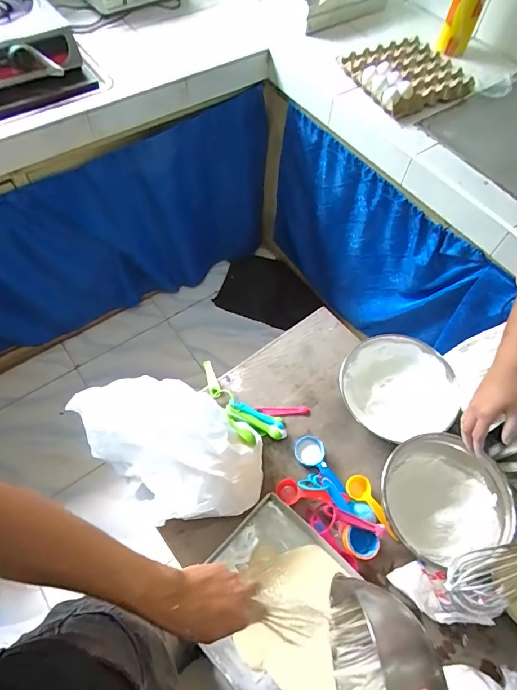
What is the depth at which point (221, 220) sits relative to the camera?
1.77 meters

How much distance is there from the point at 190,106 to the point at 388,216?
67.0 centimetres

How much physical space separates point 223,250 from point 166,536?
134.0 centimetres

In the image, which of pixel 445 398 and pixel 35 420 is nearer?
pixel 445 398

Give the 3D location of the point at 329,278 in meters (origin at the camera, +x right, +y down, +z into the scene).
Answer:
(0.284, -0.269, 1.693)

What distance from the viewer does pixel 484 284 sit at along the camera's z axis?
42.71 inches

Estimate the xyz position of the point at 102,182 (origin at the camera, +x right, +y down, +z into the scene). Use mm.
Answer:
(-468, -488, 1263)

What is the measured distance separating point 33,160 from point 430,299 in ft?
3.81

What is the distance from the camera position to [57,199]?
3.956ft

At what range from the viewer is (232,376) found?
986 mm

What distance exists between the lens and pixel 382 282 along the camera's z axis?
56.90 inches

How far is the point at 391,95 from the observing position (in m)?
1.13

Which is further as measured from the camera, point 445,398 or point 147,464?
point 445,398

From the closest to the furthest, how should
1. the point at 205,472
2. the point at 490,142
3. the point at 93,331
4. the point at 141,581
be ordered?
the point at 141,581 → the point at 205,472 → the point at 490,142 → the point at 93,331

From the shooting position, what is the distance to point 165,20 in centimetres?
131.4

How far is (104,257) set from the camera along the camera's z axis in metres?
1.51

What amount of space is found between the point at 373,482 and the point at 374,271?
82.0cm

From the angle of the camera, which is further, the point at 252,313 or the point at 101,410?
the point at 252,313

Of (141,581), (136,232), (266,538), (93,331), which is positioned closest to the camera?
(141,581)

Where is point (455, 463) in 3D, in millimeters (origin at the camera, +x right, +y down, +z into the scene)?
(392, 235, 837)

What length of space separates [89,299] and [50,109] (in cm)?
70.5

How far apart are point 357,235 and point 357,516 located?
3.164 feet

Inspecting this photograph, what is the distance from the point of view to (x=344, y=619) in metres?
0.64
